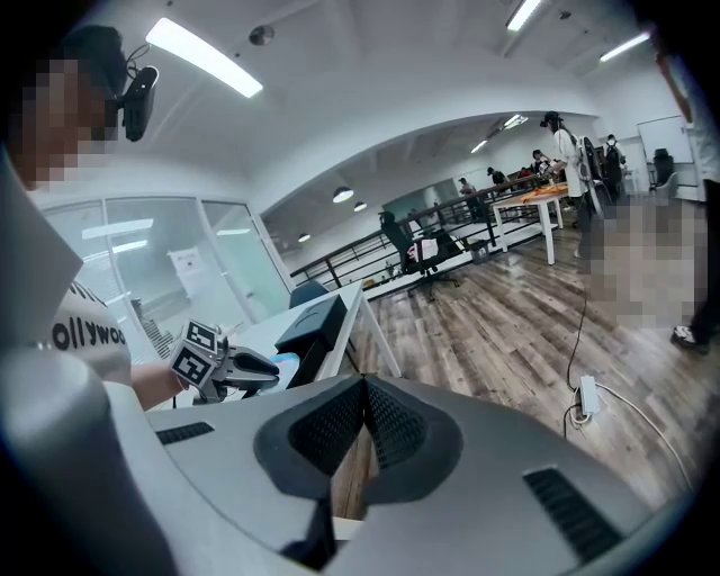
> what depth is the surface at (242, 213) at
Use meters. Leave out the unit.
1.995
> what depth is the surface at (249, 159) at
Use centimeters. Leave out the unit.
203.2
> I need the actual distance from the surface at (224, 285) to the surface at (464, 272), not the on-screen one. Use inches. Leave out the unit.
111.2
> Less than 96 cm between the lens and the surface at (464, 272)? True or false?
false
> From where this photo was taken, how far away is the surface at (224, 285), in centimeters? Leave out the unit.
149.4
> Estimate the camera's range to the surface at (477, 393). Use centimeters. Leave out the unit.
72.9
